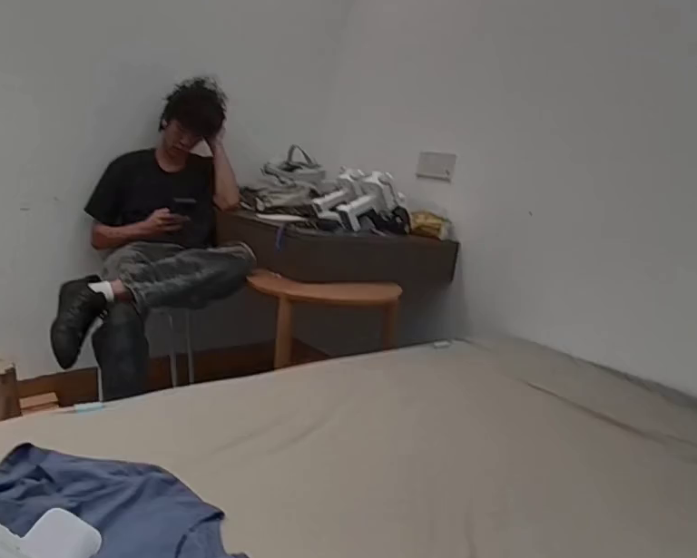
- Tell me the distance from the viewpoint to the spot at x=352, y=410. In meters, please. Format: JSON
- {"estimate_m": 0.92}
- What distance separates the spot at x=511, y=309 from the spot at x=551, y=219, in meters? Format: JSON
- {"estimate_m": 0.32}
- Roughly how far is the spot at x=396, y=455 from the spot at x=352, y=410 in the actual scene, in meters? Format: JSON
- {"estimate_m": 0.17}
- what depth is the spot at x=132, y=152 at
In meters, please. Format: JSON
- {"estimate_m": 1.92}
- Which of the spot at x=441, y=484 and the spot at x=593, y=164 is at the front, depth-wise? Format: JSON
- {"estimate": "spot at x=441, y=484"}
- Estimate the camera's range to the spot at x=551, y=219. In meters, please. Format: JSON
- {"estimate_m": 1.46}
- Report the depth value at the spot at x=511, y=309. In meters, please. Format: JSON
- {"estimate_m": 1.57}
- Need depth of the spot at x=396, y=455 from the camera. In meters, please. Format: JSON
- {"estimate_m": 0.76}
